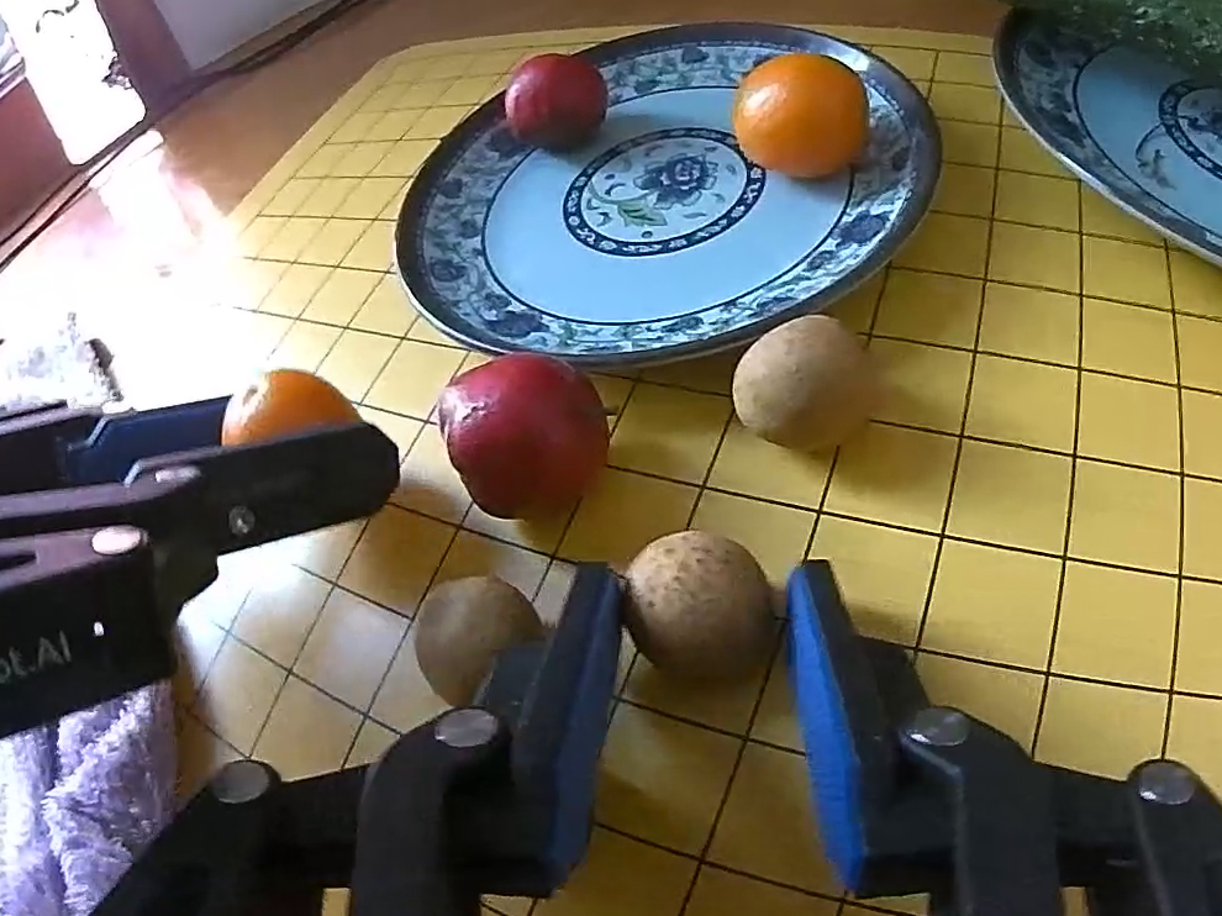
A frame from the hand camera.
camera proximity the fruit plate at column 641, row 247 vs the brown fruit at column 695, row 593: the brown fruit
3D distance between the brown fruit at column 695, row 593 and the fruit plate at column 641, row 247: 0.103 meters
width of the big orange at column 799, row 108: 0.034 meters
